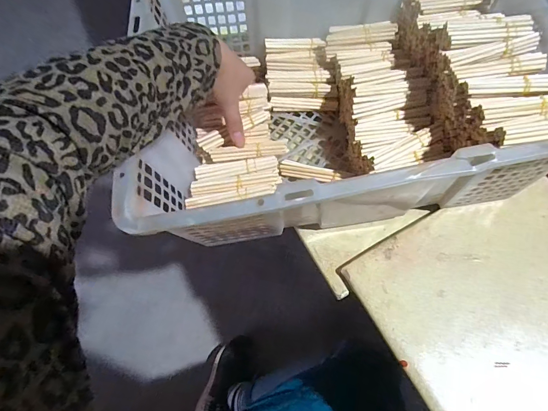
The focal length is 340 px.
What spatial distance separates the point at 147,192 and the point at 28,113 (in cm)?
13.2

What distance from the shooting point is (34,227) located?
0.203m

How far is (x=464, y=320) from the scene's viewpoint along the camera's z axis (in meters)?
0.385

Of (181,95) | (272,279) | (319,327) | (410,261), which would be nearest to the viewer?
(181,95)

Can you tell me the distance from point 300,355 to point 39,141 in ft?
3.133

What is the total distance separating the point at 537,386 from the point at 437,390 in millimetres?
109

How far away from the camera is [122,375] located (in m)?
0.980

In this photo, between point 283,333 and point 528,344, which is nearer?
point 528,344

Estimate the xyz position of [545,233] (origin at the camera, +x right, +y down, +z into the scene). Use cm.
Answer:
(35.8, 3.7, 41.6)

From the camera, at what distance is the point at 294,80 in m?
0.502

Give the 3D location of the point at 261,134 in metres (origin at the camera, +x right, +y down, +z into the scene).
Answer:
(-0.015, -0.101, 0.488)

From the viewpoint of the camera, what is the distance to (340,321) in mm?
999

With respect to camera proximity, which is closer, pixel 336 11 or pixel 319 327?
pixel 336 11

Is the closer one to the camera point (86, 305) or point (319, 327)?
point (319, 327)

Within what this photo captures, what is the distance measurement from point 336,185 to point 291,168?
18.6 cm

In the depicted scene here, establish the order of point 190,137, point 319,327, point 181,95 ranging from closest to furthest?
1. point 181,95
2. point 190,137
3. point 319,327

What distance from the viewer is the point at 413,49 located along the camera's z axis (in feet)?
1.463

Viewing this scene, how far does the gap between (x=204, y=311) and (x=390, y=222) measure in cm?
87.4

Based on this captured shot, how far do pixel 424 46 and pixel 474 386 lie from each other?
414mm

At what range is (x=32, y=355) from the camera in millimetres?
180

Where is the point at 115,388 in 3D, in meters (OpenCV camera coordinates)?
(-0.408, 0.479, 0.969)

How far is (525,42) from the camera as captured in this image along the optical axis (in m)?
0.351

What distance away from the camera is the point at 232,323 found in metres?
1.128
